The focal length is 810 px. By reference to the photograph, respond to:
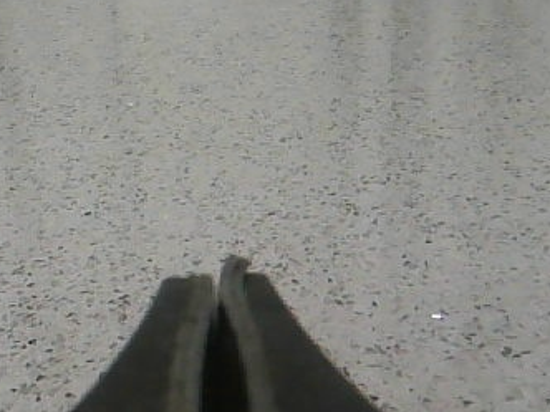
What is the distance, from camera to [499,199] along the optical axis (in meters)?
0.288

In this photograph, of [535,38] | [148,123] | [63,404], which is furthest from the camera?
[535,38]

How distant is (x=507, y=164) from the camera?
0.309m

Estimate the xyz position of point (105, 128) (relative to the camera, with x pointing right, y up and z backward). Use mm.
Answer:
(-77, 35, -361)

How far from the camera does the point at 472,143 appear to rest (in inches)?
12.80

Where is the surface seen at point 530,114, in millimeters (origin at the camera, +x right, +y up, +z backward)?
(105, 38, -343)

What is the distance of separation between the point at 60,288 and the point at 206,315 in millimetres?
161

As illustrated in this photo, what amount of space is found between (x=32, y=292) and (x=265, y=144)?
12.0cm

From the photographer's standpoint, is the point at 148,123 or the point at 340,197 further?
the point at 148,123

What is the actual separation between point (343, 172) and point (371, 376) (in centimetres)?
10.9

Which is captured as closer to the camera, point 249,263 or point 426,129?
point 249,263

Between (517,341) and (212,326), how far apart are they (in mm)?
139

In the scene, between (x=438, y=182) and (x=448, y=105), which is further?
(x=448, y=105)

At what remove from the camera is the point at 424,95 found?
1.211ft

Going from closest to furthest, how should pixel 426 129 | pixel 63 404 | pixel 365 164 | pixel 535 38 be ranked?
pixel 63 404, pixel 365 164, pixel 426 129, pixel 535 38

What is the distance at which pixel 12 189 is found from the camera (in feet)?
1.036

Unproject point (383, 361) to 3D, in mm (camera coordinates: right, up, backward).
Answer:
(28, -41, -221)

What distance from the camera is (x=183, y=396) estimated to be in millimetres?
84

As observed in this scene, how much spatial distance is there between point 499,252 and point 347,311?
0.056m

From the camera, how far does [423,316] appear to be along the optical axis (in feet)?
0.775

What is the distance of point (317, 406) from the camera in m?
0.083

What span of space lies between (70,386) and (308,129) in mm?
165

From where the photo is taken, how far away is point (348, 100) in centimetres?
36.9
